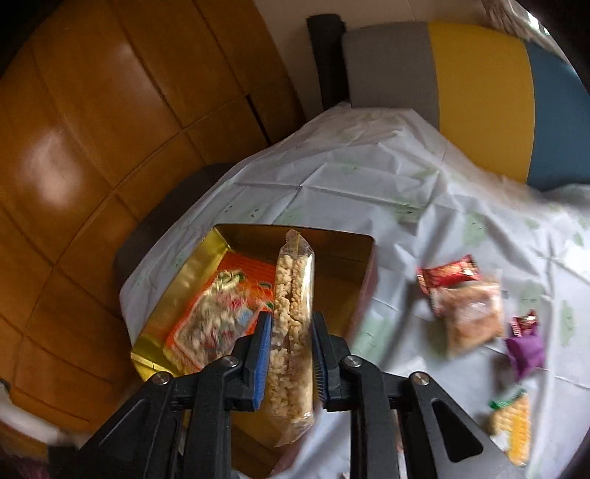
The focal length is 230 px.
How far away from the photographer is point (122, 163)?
62.8cm

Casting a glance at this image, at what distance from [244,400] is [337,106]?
100.3cm

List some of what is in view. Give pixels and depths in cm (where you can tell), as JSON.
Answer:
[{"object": "purple sweet", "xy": [525, 348]}, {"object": "orange bag", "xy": [221, 313], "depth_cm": 29.2}, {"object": "chair", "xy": [479, 92]}, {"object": "yellow cracker pack", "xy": [510, 424]}, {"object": "red pack", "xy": [448, 275], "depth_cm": 20.8}, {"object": "tin", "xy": [337, 258], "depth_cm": 28.2}]

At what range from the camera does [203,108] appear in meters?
0.790

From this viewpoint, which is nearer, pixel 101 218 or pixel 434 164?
pixel 434 164

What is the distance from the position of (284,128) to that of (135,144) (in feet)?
2.696

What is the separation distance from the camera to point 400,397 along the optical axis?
0.058 meters

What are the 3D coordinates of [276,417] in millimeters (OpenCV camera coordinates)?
(-6, 80, 93)

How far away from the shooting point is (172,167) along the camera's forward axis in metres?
0.794

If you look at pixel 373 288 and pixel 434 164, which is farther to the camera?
pixel 434 164

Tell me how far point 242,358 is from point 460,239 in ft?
0.962

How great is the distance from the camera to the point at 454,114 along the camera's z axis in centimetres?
49.7

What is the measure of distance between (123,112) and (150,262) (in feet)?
2.060

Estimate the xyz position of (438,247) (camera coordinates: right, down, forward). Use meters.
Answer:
(0.189, -0.012, 0.242)

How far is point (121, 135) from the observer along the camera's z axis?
58.4 cm

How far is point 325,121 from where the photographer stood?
67.8 centimetres

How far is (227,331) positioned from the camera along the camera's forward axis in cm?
27.3

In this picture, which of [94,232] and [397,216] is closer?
[397,216]
